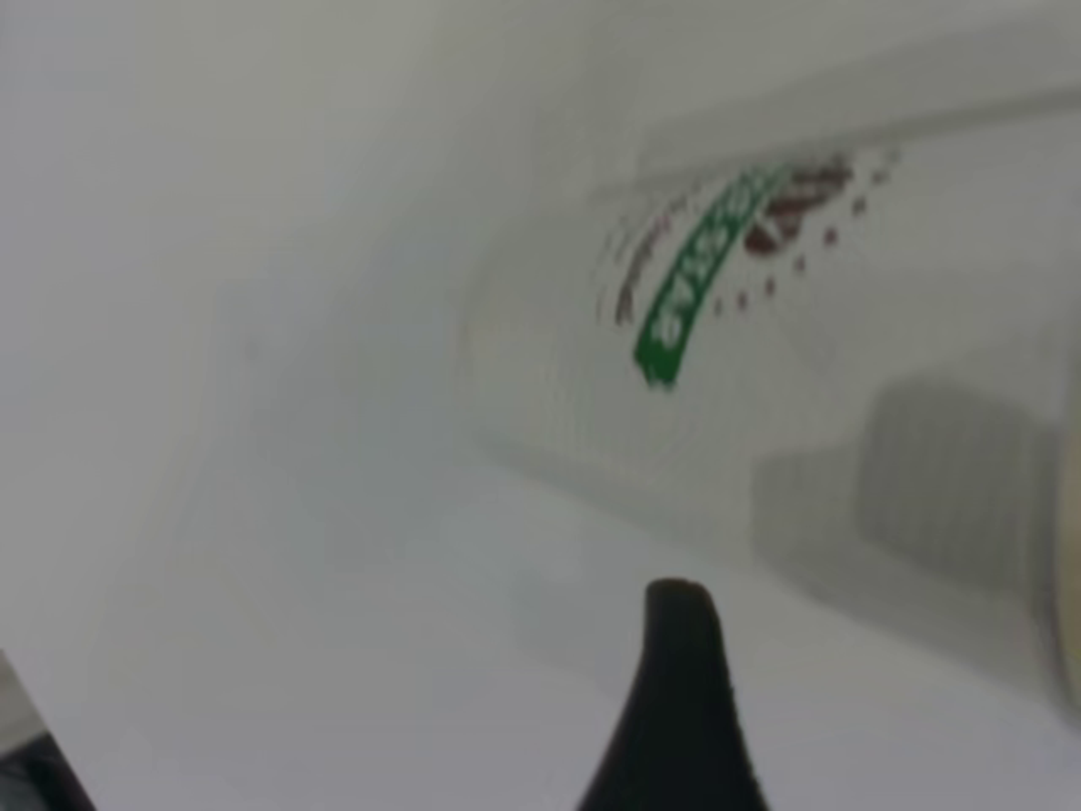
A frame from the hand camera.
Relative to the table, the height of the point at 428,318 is 0 centimeters.
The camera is 22 centimeters above the table.
